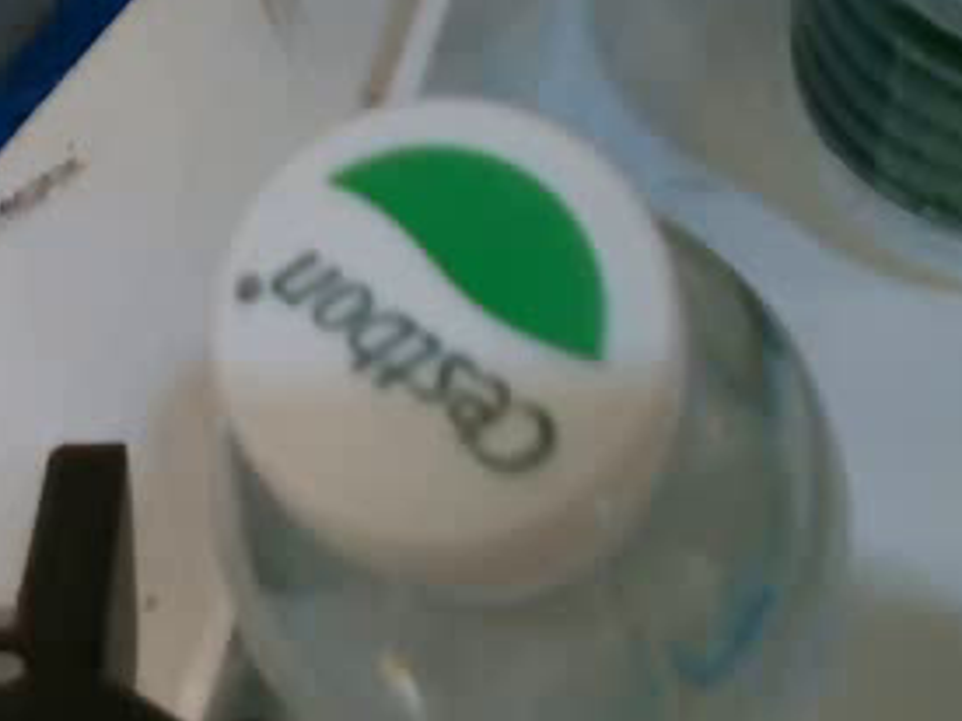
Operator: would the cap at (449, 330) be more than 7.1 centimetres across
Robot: No.
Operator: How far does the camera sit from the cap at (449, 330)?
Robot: Roughly 14.1 centimetres.
